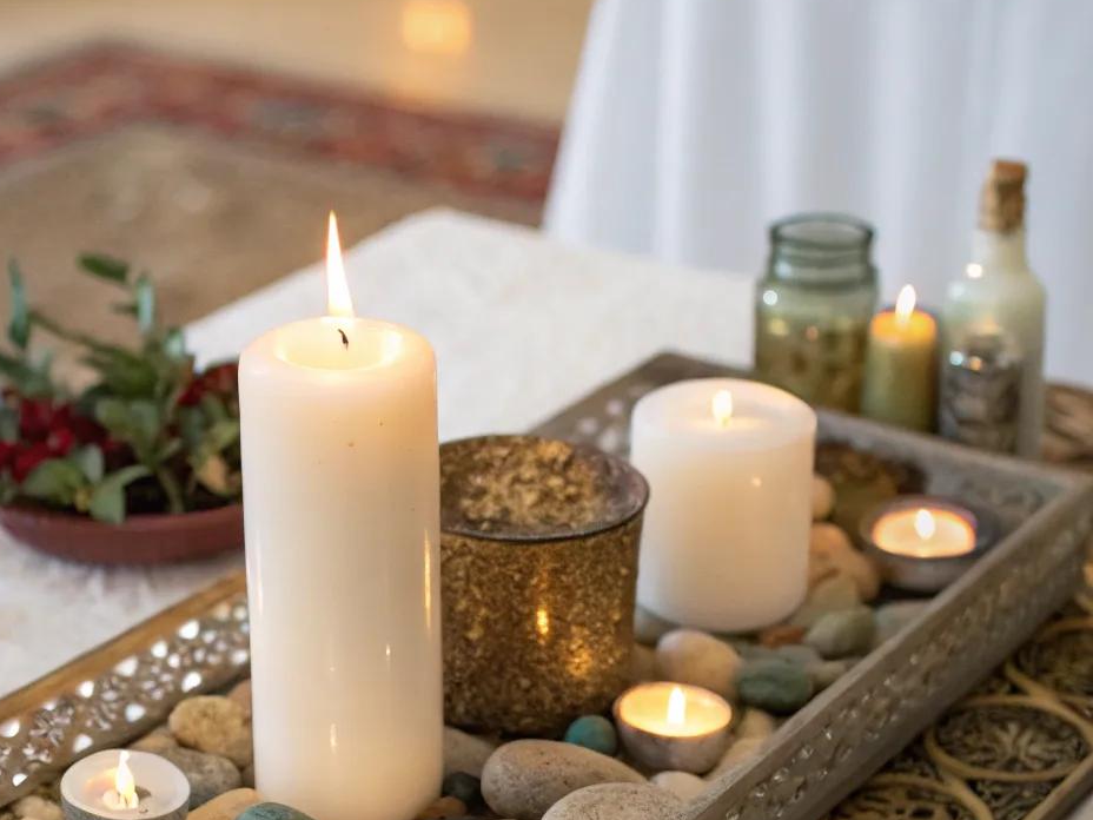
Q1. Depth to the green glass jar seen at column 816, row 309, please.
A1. Around 1498 mm.

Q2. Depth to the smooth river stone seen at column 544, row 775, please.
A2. Around 1192 mm.

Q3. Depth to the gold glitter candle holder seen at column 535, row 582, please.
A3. Around 1234 mm.

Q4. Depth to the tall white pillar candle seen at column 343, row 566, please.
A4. Around 1131 mm.

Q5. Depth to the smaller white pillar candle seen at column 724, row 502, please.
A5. Around 1315 mm.

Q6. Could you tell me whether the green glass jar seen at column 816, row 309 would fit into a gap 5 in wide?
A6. Yes.

